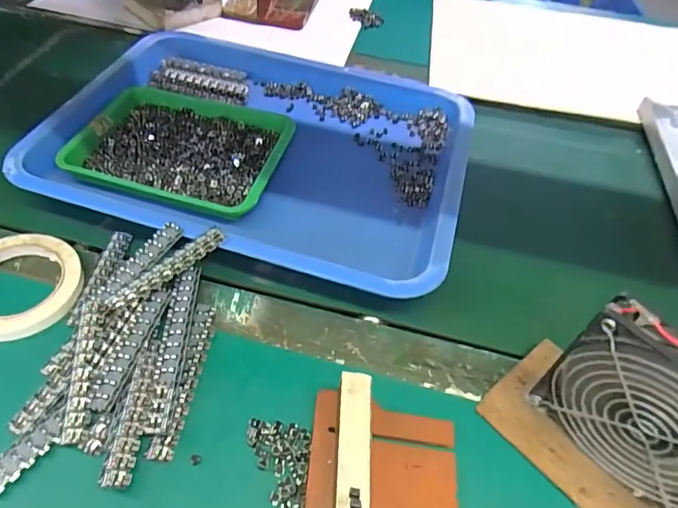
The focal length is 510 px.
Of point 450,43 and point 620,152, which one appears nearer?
point 620,152

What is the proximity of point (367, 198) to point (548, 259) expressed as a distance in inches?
7.58

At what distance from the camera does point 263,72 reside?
0.664 metres

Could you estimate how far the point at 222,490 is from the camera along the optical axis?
1.093ft

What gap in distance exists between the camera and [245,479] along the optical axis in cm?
33.7

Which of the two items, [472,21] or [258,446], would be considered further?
[472,21]

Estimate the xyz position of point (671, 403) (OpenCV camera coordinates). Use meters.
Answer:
(0.189, 0.086, 0.309)

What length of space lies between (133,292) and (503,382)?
304 mm

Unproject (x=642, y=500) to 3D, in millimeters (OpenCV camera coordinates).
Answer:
(202, 166, 361)

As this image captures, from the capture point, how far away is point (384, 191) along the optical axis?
55.0 cm

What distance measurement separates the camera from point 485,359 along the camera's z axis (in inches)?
16.81

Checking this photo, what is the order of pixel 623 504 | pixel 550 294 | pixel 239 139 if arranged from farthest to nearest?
pixel 239 139 → pixel 550 294 → pixel 623 504

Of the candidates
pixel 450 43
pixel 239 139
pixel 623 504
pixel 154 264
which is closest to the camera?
pixel 623 504

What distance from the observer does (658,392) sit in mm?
312

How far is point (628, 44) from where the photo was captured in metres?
0.876

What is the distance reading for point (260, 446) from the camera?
35.0 centimetres

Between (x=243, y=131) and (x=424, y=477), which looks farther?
(x=243, y=131)

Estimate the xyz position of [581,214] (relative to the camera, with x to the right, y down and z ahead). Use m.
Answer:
(0.258, -0.043, 0.570)

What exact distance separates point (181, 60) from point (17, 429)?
1.617 feet

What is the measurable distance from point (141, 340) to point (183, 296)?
0.162ft

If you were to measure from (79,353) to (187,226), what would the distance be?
0.461 feet

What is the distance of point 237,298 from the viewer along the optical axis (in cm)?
43.6

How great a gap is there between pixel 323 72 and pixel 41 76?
0.360m
